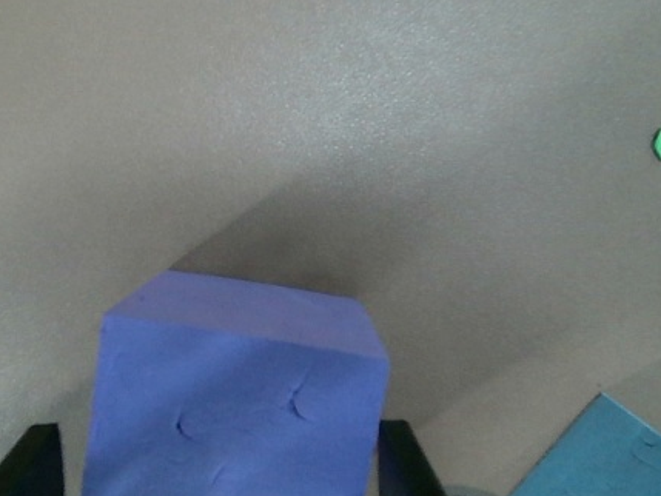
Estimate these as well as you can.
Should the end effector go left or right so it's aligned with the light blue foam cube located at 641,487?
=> Right
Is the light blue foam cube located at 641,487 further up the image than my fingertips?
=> No
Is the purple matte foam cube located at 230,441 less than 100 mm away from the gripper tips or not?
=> Yes
